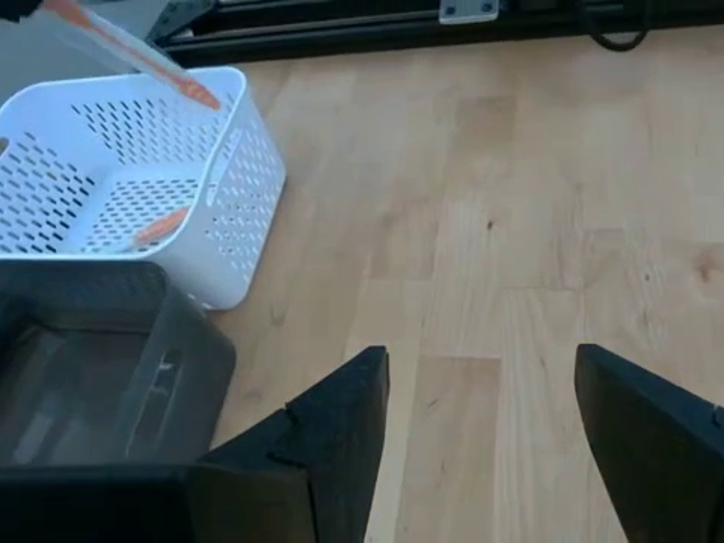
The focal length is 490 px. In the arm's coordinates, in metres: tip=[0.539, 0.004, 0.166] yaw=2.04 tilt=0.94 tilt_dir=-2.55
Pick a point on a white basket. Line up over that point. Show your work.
White basket: at (119, 156)
Where the gripper would land: (507, 492)
Offset right in the picture: about -0.296 m
Offset up in the picture: about 0.260 m
Picture right, in the arm's axes = (cos(yaw), sin(yaw)) = (cos(2.04), sin(2.04)) = (-0.452, 0.892)
Picture up, in the arm's axes = (-sin(yaw), cos(yaw)) = (-0.892, -0.452)
Move = offset right * picture right + offset up * picture up = -0.296 * (-0.452, 0.892) + 0.260 * (-0.892, -0.452) = (-0.098, -0.382) m
Goal = tip + move = (0.539, 0.004) + (-0.098, -0.382) = (0.441, -0.378) m
Length of the move = sqrt((-0.098)^2 + (-0.382)^2) = 0.394 m
Lined up to begin with (within 0.02 m)? 0.394 >= 0.02, so no
